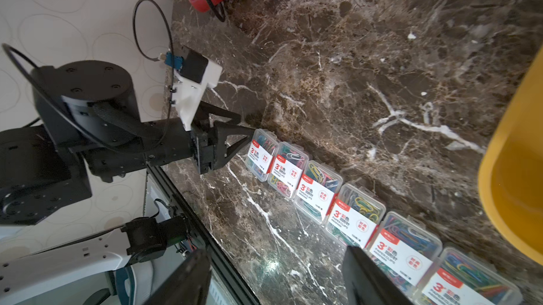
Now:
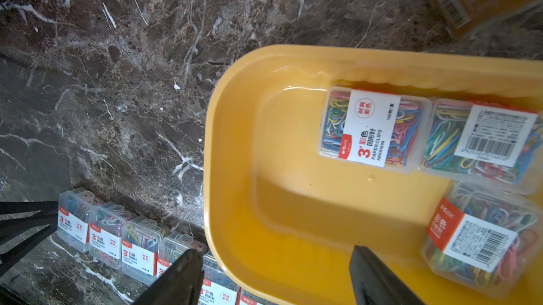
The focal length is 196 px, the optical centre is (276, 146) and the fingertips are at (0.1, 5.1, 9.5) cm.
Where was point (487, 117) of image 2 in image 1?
out of view
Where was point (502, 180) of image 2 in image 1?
out of view
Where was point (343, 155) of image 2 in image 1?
out of view
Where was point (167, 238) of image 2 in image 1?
[349, 184]
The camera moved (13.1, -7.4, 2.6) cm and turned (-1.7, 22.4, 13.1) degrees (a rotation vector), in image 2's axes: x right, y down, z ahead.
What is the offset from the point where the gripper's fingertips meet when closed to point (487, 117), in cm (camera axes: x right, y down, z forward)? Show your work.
Same point in image 1: out of view, so can't triangulate
Depth by eye ≈ 12.5 cm
Right of the camera ≈ 13.5 cm
Down from the camera ≈ -1.7 cm
From the fingertips = (right, down, depth) - fingertips = (13.5, -1.7, 12.5) - (0.1, 5.1, 9.5) = (13.4, -6.8, 3.0) cm
Is that point where the fingertips would close? no
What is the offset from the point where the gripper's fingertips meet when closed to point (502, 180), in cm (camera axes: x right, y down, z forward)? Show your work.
Same point in image 1: out of view, so can't triangulate
Depth by eye ≈ 13.4 cm
Right of the camera = (x - centre x) · depth / focal length = (502 - 276) · 13.4 / 196 = 15.5 cm
Down from the camera = (y - centre y) · depth / focal length = (180 - 146) · 13.4 / 196 = 2.3 cm
From the fingertips = (right, down, depth) - fingertips = (15.5, 2.3, 13.4) - (0.1, 5.1, 9.5) = (15.4, -2.8, 3.9) cm
Is that point where the fingertips would close? no
